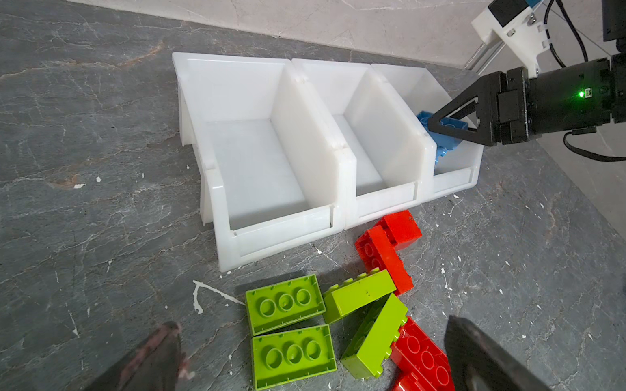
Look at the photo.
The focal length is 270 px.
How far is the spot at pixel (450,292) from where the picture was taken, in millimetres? 315 mm.
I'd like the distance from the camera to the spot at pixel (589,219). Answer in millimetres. 517 mm.
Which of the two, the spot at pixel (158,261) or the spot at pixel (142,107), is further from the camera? The spot at pixel (142,107).
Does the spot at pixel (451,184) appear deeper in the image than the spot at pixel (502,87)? Yes.
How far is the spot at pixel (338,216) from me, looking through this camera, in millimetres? 258 mm.
